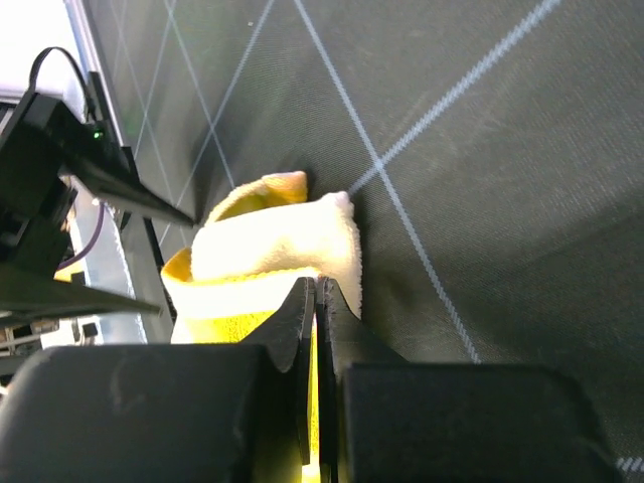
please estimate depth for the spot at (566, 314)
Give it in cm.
The camera is 10.3 cm from the spot at (566, 314).
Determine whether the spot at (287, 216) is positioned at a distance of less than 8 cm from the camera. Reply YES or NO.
NO
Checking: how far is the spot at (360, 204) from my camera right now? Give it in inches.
I'd estimate 6.2 in.
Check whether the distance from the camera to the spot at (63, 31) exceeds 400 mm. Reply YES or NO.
YES
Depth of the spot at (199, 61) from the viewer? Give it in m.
The spot at (199, 61) sits about 0.257 m away.
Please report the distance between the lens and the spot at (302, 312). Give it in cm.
Maybe 10.6 cm.
